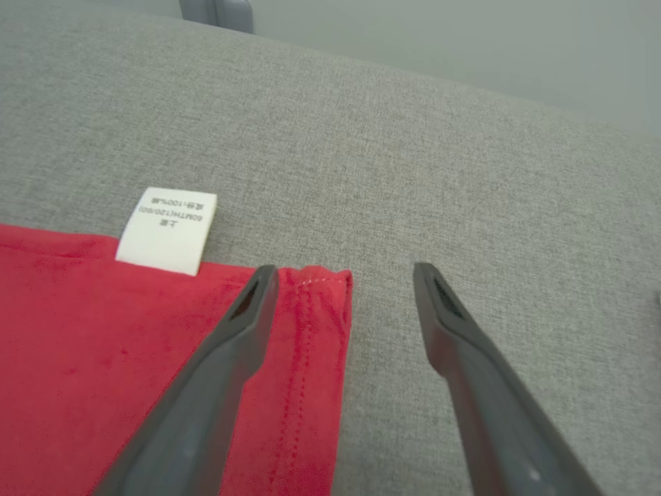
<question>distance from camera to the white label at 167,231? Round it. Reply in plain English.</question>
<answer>Its depth is about 5 in.</answer>
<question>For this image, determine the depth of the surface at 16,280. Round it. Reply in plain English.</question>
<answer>Close to 5 in.</answer>
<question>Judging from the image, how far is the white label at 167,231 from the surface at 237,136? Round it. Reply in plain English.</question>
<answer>Somewhere around 3 in.</answer>
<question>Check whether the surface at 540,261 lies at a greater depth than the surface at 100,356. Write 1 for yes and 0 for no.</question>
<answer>1</answer>
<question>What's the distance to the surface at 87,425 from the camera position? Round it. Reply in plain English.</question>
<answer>Maybe 4 in.</answer>
